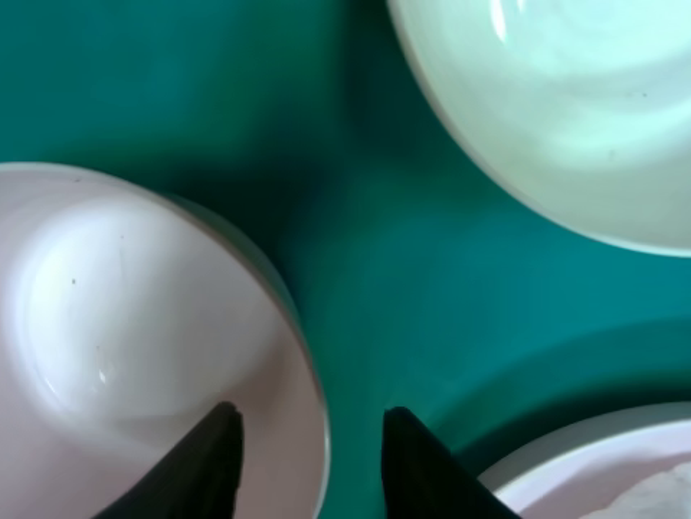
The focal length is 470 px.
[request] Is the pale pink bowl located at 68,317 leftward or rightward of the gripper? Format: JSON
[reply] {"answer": "left"}
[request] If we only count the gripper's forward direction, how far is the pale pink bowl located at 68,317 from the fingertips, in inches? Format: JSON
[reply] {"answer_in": 2.1}
